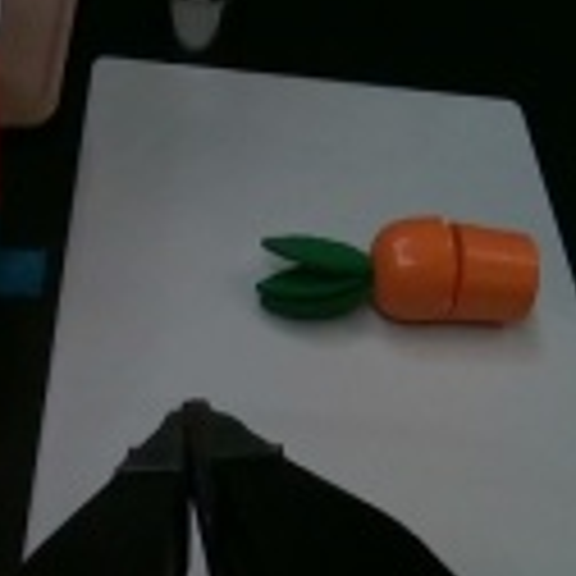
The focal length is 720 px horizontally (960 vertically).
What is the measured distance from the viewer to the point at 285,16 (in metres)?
0.499

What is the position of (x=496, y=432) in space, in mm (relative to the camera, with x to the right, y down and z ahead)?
(99, 53, 363)

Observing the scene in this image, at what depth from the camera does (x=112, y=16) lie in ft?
1.543

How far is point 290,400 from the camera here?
348 mm

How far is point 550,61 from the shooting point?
0.523 m

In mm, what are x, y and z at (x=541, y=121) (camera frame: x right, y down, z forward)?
(160, -80, 490)

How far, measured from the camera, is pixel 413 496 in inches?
13.26

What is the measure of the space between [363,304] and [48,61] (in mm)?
226

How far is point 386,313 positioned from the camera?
0.371m

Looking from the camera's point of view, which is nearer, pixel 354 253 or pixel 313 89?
pixel 354 253

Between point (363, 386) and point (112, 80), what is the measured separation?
0.211 metres

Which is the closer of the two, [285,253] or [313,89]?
[285,253]

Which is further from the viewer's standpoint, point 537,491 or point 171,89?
point 171,89

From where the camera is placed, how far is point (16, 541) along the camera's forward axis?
287mm

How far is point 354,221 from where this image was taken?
16.29 inches

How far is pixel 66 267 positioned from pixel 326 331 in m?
0.136

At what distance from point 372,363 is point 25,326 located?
174 millimetres

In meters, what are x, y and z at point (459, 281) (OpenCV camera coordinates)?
(0.082, -0.002, 0.366)

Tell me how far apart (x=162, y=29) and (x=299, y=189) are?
0.440 feet

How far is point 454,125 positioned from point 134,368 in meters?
0.243

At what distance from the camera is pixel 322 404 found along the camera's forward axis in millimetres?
350
